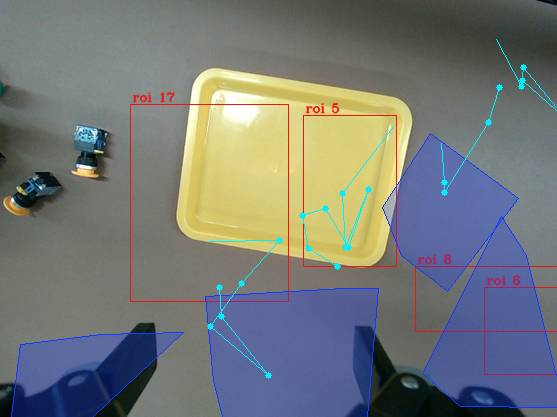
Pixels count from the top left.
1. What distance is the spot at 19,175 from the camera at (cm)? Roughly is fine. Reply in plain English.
The spot at 19,175 is at a depth of 56 cm.
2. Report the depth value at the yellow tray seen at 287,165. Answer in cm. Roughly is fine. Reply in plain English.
The yellow tray seen at 287,165 appears at a camera distance of 54 cm.
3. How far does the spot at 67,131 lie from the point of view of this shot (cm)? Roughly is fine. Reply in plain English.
The spot at 67,131 sits 55 cm from the camera.
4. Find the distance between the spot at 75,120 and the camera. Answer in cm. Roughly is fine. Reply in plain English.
In camera coordinates, the spot at 75,120 has a depth of 55 cm.
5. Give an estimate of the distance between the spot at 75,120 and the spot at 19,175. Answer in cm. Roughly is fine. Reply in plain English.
Measured point to point, the spot at 75,120 and the spot at 19,175 are 14 cm apart.
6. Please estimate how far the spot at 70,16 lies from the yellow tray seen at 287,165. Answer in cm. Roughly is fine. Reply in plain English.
Measured point to point, the spot at 70,16 and the yellow tray seen at 287,165 are 41 cm apart.
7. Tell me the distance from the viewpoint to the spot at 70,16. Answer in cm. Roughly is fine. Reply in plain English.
The distance between the lens and the spot at 70,16 is 53 cm.
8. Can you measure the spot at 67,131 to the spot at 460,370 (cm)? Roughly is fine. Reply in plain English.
In the real scene, the spot at 67,131 and the spot at 460,370 are separated by 78 cm, point to point.
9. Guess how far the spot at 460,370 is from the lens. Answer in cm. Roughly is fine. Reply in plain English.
From the look of it, the spot at 460,370 is 58 cm from the camera.
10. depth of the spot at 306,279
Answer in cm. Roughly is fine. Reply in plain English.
The spot at 306,279 has a depth from the camera of 57 cm.
